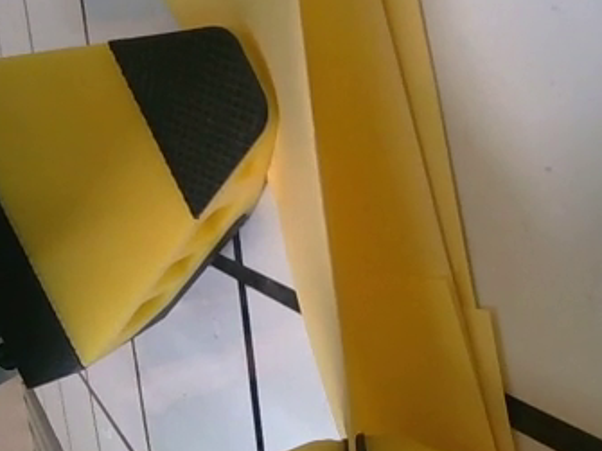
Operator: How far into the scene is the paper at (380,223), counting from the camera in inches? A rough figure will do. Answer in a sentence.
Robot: Measured from the camera, the paper at (380,223) is 4 in away.
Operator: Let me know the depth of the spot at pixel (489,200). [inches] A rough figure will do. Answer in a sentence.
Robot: Relative to the camera, the spot at pixel (489,200) sits at a depth of 3 in.
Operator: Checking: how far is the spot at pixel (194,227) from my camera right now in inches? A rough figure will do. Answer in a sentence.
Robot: From the viewpoint of this photo, the spot at pixel (194,227) is 4 in away.
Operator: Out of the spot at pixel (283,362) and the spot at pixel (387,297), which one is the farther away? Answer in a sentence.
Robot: Between the spot at pixel (283,362) and the spot at pixel (387,297), the object deeper in the scene is the spot at pixel (283,362).
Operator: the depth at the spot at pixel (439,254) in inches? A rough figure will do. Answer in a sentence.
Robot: In this image, the depth of the spot at pixel (439,254) is roughly 3 in.
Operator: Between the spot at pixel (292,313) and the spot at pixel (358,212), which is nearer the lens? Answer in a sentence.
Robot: Of the spot at pixel (292,313) and the spot at pixel (358,212), the one nearer the lens is the spot at pixel (358,212).
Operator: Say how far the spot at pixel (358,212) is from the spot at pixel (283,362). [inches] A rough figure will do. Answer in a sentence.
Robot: Measured point to point, the spot at pixel (358,212) and the spot at pixel (283,362) are 2 in apart.
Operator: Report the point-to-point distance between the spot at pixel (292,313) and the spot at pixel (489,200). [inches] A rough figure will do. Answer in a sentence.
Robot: The direct distance between the spot at pixel (292,313) and the spot at pixel (489,200) works out to 2 in.
